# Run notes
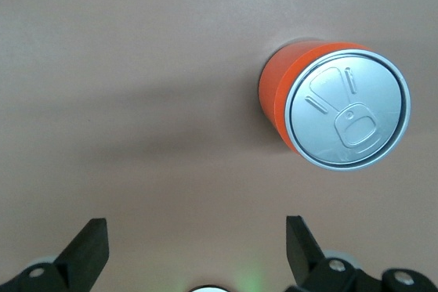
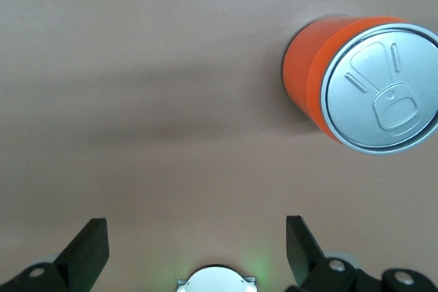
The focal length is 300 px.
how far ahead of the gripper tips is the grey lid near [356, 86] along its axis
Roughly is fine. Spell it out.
Eight inches.

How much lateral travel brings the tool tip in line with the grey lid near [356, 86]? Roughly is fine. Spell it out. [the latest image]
Seven inches right.

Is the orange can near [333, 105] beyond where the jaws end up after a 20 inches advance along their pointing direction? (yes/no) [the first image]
No.

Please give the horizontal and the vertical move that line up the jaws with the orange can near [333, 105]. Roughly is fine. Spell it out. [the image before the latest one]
Seven inches right; two inches up.

